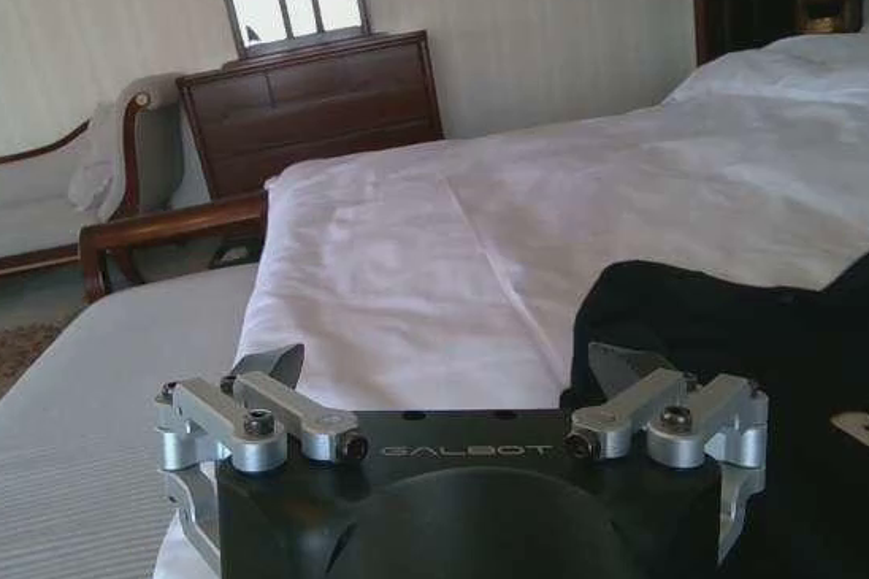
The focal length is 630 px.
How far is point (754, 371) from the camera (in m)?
0.434
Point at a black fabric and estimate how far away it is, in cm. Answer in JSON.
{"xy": [834, 517], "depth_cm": 30.8}
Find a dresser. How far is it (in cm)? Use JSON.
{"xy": [359, 94], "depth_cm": 288.1}
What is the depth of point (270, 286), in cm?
82.7
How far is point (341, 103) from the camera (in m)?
2.882
